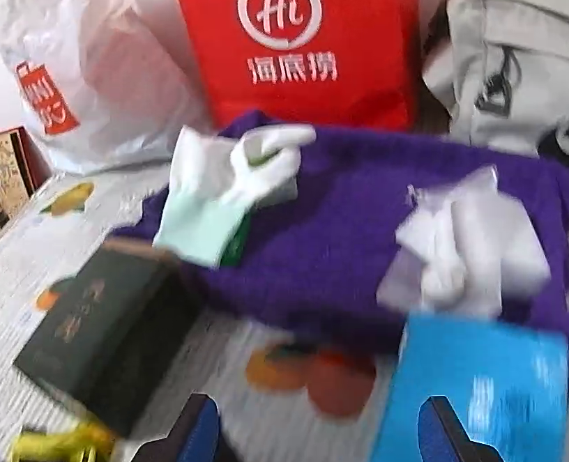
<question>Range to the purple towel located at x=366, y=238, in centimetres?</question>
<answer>33.3 centimetres</answer>
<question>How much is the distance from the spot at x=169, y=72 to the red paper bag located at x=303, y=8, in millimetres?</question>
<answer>180 millimetres</answer>
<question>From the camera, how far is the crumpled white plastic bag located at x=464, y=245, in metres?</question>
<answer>0.266 metres</answer>
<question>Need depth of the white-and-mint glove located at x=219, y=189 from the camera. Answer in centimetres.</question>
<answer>35.3 centimetres</answer>
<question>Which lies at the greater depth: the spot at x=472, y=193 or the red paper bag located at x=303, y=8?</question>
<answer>the red paper bag located at x=303, y=8</answer>
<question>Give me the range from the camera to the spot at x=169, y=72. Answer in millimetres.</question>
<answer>467 millimetres</answer>
